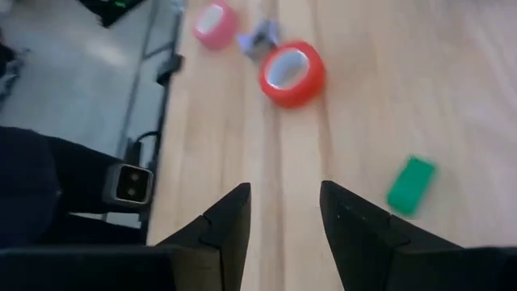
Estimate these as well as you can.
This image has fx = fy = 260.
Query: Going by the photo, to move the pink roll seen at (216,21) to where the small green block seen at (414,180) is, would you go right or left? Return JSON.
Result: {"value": "right"}
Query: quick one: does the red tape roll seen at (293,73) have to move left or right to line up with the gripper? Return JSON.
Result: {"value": "left"}
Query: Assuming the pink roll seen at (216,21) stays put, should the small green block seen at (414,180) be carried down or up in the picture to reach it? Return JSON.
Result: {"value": "up"}
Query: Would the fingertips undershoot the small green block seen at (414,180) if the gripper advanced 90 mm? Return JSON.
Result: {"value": false}
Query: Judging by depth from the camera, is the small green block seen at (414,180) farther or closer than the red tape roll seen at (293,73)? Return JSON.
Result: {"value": "closer"}
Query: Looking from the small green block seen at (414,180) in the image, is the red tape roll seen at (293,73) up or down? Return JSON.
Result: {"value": "up"}
